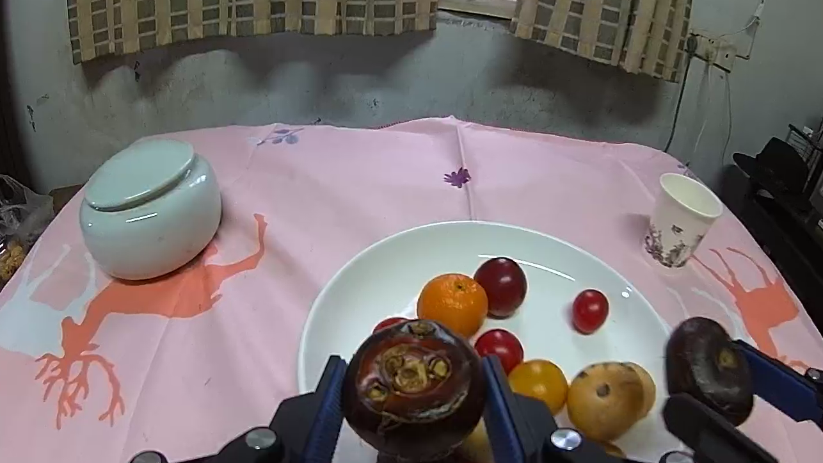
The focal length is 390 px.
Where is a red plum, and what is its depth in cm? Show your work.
Location: (500, 285)
Endpoints: (492, 258), (513, 314)
Apparent size = sqrt((513 - 492)^2 + (314 - 258)^2) = 60 px
Physical size: about 4.2 cm
Depth = focal length * physical size / apparent size = 390 * 4.2 / 60 = 27.3 cm
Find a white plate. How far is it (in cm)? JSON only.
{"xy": [348, 281], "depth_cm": 26.5}
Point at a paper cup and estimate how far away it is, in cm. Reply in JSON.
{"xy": [682, 223], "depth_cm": 29.8}
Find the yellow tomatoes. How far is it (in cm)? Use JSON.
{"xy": [538, 385], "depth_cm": 20.4}
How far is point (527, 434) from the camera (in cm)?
8.1
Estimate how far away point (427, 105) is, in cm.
90.8
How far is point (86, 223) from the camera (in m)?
0.240
